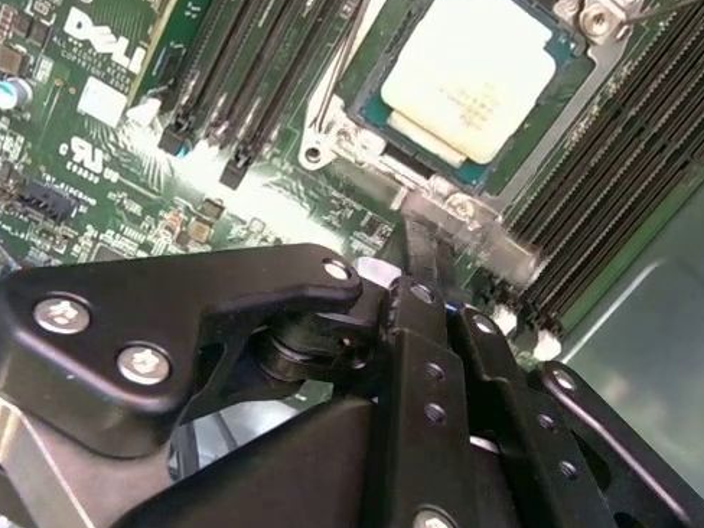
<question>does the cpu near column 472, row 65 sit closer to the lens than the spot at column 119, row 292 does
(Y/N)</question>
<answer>N</answer>
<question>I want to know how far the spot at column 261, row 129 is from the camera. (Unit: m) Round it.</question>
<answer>0.19 m</answer>
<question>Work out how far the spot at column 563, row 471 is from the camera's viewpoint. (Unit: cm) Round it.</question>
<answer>8 cm</answer>
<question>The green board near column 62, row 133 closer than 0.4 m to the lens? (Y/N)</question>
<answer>Y</answer>
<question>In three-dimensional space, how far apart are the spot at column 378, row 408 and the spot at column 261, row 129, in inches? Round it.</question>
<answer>5 in</answer>
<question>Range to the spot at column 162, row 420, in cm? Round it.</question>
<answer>7 cm</answer>
